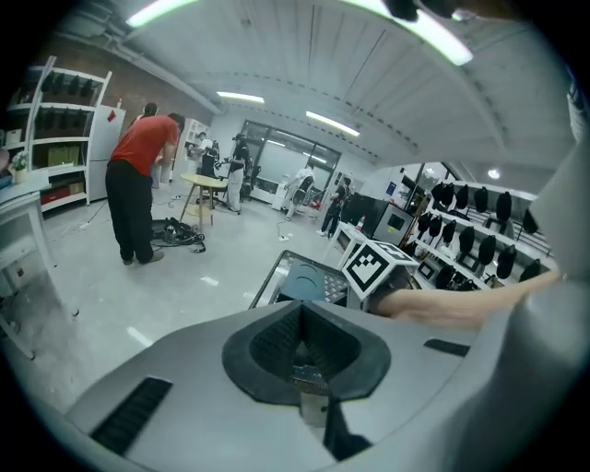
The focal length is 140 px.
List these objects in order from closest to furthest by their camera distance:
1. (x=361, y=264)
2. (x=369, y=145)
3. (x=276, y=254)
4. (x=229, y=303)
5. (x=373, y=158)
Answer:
(x=361, y=264) → (x=229, y=303) → (x=276, y=254) → (x=369, y=145) → (x=373, y=158)

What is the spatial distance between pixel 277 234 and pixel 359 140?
3.47 metres

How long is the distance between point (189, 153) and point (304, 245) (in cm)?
428.0

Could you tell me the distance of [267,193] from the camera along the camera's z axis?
4371 millimetres

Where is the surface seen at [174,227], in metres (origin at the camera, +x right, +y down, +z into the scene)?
(-1.415, -0.083, 1.294)

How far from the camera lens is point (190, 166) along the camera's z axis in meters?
3.12

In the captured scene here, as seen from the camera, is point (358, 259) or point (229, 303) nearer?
point (358, 259)

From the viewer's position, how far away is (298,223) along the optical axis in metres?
3.69

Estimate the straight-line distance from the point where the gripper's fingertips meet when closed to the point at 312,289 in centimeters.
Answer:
38.2

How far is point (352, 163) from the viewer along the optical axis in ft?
13.20

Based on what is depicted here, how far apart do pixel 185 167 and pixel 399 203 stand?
7.41 m

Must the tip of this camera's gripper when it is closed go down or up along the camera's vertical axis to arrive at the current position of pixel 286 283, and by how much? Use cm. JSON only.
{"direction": "down", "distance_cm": 10.8}

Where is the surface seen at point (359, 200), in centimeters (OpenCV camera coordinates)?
(90.2, -49.4, 189.4)

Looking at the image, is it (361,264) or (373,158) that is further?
(373,158)

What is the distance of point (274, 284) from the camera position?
1.734ft

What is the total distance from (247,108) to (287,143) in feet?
5.86

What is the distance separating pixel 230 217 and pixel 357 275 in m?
2.71

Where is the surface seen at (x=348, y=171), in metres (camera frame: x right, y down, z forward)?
(1.640, -2.044, 4.104)

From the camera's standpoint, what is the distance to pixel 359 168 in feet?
13.31

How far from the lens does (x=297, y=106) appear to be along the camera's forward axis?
2.72 metres

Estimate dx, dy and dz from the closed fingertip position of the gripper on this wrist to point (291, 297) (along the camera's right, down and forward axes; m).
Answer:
(-0.026, 0.135, 0.285)

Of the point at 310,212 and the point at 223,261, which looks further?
the point at 310,212

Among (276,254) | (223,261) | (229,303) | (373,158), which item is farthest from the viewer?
(373,158)

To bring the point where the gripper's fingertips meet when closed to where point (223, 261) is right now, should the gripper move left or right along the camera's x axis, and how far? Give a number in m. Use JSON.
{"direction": "left", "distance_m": 0.825}

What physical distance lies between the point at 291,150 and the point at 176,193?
11.431 ft

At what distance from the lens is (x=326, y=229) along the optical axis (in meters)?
3.70

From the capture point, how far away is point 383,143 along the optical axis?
110.50 inches
